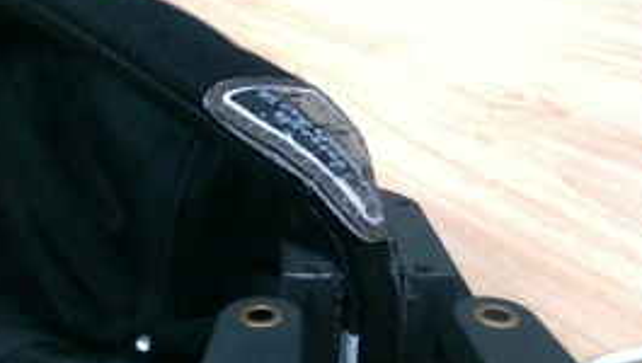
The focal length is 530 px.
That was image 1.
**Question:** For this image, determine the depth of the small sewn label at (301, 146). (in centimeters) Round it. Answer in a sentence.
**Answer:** Seen from the camera, the small sewn label at (301, 146) lies at a depth of 8 centimetres.

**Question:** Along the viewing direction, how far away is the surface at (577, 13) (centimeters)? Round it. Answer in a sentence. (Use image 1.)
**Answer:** The z-distance from the camera to the surface at (577, 13) is 38 centimetres.

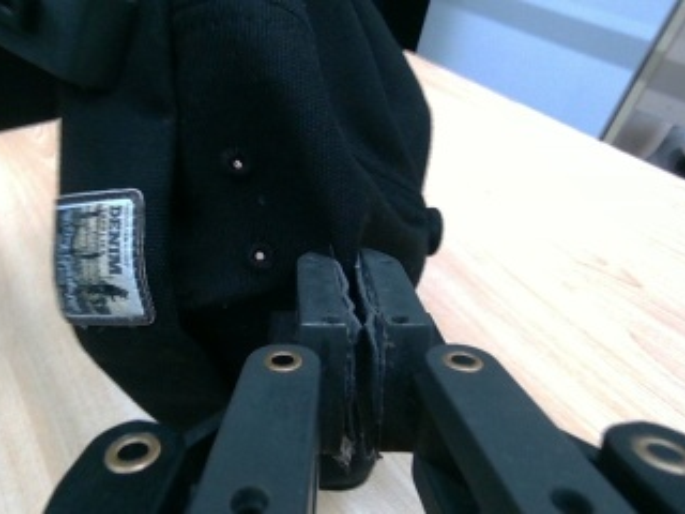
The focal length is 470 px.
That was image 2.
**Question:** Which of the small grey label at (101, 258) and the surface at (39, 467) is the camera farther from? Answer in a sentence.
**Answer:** Of the small grey label at (101, 258) and the surface at (39, 467), the one sitting further away is the surface at (39, 467).

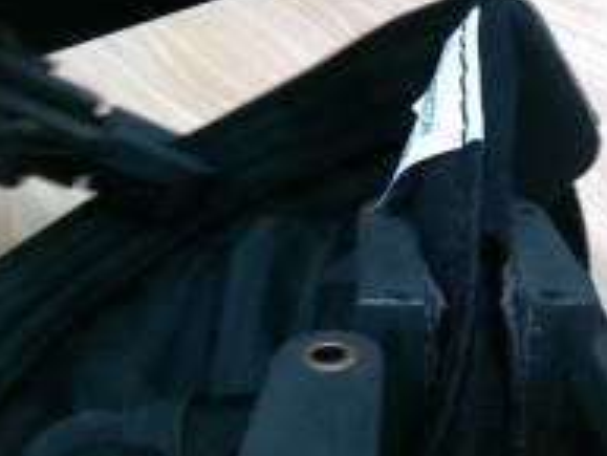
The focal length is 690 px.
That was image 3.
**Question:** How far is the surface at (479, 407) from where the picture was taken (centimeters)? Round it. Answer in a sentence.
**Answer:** The depth of the surface at (479, 407) is 8 centimetres.

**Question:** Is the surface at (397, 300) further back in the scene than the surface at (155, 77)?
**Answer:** No.

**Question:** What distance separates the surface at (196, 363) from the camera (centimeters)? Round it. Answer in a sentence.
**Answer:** The depth of the surface at (196, 363) is 22 centimetres.

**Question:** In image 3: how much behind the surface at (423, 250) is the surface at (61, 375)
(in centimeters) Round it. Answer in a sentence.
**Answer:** The camera's distance to the surface at (61, 375) is greater than its distance to the surface at (423, 250) by 12 centimetres.

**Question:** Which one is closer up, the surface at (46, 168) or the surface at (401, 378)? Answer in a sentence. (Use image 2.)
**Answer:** Comparing the surface at (46, 168) with the surface at (401, 378), the nearer to the camera is the surface at (401, 378).

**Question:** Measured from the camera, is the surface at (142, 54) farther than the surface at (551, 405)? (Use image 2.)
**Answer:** No.

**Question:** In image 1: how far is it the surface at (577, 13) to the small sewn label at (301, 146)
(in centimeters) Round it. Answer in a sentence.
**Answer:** A string stretched from the surface at (577, 13) to the small sewn label at (301, 146) would measure 37 centimetres.

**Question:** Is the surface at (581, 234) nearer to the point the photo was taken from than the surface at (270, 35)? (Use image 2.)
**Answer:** No.

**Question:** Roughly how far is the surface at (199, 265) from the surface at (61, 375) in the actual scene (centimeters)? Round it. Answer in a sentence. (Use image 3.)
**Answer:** Taking depth into account, the surface at (199, 265) and the surface at (61, 375) are 5 centimetres apart.

